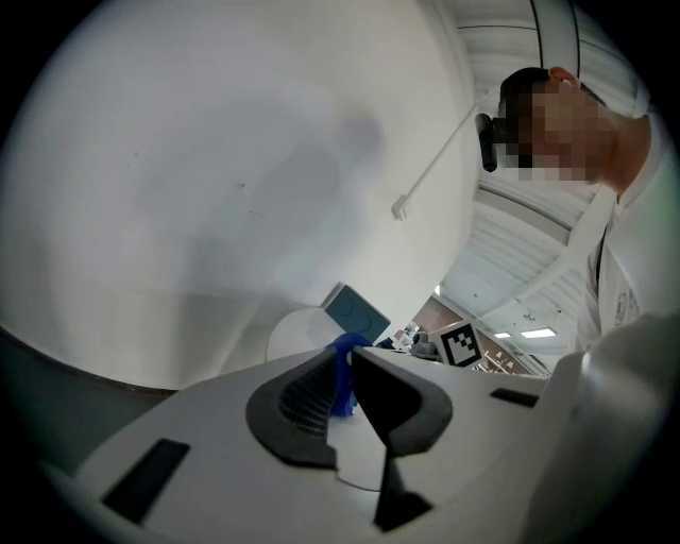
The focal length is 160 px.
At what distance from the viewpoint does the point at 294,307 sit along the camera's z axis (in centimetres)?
58.5

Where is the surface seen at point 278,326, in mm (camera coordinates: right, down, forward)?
(-150, 138, 363)

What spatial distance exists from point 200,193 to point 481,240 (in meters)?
2.87

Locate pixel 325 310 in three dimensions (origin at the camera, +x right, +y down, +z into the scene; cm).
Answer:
(-6.2, 16.8, 64.5)

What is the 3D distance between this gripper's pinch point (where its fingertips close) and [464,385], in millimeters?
75

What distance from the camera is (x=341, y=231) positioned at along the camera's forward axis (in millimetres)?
537

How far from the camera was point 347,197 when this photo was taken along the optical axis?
18.89 inches

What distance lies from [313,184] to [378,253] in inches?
17.81

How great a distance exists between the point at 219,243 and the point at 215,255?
0.03m

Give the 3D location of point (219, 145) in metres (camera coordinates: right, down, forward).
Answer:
(-0.241, -0.249, 0.223)

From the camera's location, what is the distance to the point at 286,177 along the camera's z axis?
345mm

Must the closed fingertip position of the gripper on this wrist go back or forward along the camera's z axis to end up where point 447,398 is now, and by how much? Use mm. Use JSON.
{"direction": "back", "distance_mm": 65}

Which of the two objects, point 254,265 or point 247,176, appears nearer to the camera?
point 247,176

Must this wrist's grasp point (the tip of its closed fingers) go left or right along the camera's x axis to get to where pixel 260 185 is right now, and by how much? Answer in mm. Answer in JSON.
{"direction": "left", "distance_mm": 191}

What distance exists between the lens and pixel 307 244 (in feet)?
1.59

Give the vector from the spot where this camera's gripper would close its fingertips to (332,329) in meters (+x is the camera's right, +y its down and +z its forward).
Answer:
(-0.039, 0.159, 0.436)

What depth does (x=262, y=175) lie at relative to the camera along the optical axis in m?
0.31

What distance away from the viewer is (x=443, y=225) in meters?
1.10

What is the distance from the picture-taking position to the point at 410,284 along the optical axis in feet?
4.11

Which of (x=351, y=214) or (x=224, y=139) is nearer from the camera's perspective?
(x=224, y=139)

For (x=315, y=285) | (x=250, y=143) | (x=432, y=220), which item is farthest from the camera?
(x=432, y=220)

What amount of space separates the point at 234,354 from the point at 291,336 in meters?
0.35

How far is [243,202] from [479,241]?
9.210 ft

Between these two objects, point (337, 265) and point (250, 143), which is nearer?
point (250, 143)

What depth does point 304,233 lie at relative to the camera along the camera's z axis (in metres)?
0.46

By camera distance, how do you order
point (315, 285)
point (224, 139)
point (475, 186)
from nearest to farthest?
point (224, 139) → point (315, 285) → point (475, 186)

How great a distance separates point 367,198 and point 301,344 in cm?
50.1
